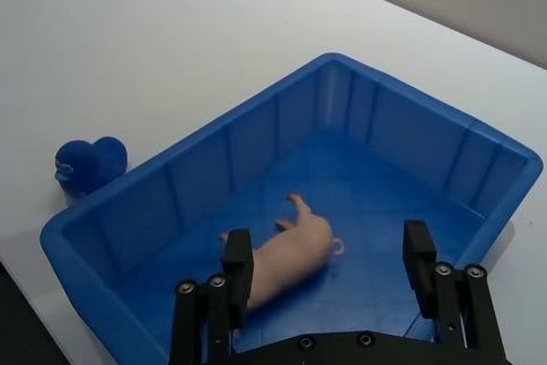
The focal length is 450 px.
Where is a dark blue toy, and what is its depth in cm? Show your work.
Pixel: (87, 166)
Edge pixels: (57, 171), (126, 163)
Span in the image = √((126 − 57)² + (171 − 163)²) = 69 px
True span ≈ 4.7 cm
Depth = focal length × true span / span in the image = 450 × 4.7 / 69 = 30.7 cm
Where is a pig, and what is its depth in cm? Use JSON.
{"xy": [292, 255], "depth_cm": 26.5}
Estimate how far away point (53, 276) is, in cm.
28.2
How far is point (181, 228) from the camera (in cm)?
29.7
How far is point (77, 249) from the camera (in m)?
0.23
